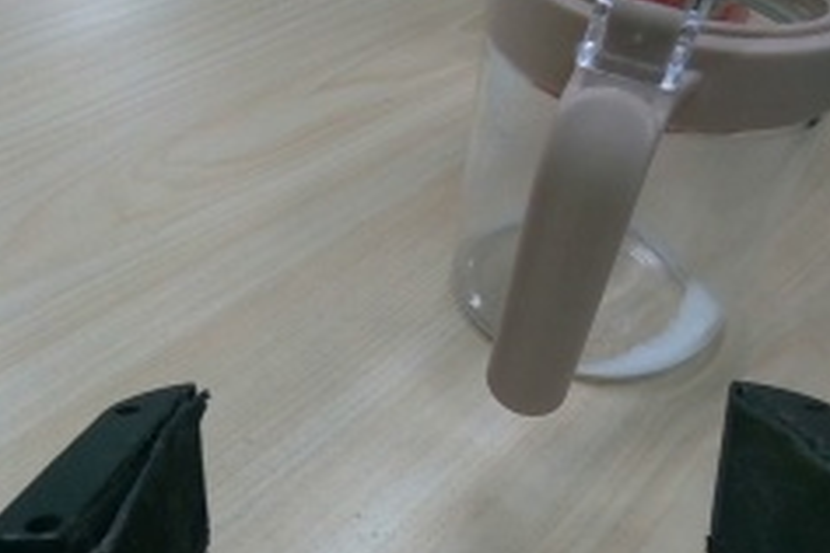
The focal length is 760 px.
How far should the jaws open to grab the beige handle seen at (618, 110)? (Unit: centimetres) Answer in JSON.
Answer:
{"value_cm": 1.7}
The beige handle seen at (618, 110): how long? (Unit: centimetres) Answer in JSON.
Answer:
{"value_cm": 6.9}
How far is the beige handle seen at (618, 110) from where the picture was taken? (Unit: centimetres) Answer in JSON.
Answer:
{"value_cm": 12.3}
